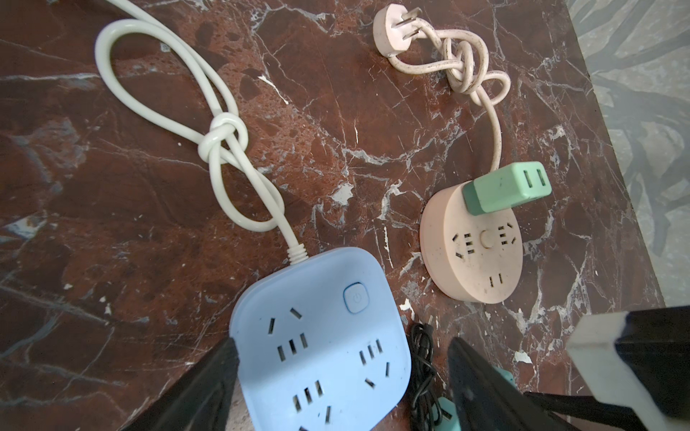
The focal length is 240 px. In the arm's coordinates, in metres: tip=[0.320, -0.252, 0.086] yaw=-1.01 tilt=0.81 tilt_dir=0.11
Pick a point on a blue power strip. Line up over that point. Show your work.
Blue power strip: at (321, 336)
Where the gripper would land: (307, 332)
Error right in the image ≈ 0.009 m
Error up in the image ≈ -0.003 m
Image right, in the arm's axes = (cos(yaw), sin(yaw)) = (cos(-1.01), sin(-1.01)) = (0.532, -0.847)
Image up, in the arm's axes = (-sin(yaw), cos(yaw)) = (0.847, 0.532)
Move = error right × image right + error up × image up = 0.009 × (0.532, -0.847) + (-0.003) × (0.847, 0.532) = (0.002, -0.009) m
Target = tip + move = (0.320, -0.252) + (0.002, -0.009) = (0.322, -0.261) m
Length of the move = √(0.002² + (-0.009)²) = 0.009 m
Lined up before the move (within 0.02 m)? 0.009 < 0.02, so yes
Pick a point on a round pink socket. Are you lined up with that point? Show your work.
Round pink socket: at (474, 253)
Where the gripper would land: (307, 332)
Error right in the image ≈ 0.142 m
Error up in the image ≈ 0.045 m
Image right, in the arm's axes = (cos(yaw), sin(yaw)) = (cos(-1.01), sin(-1.01)) = (0.532, -0.847)
Image up, in the arm's axes = (-sin(yaw), cos(yaw)) = (0.847, 0.532)
Move = error right × image right + error up × image up = 0.142 × (0.532, -0.847) + 0.045 × (0.847, 0.532) = (0.114, -0.096) m
Target = tip + move = (0.320, -0.252) + (0.114, -0.096) = (0.434, -0.348) m
Length of the move = √(0.114² + (-0.096)²) = 0.149 m
Lined up (within 0.02 m)? 0.149 ≥ 0.02, so no
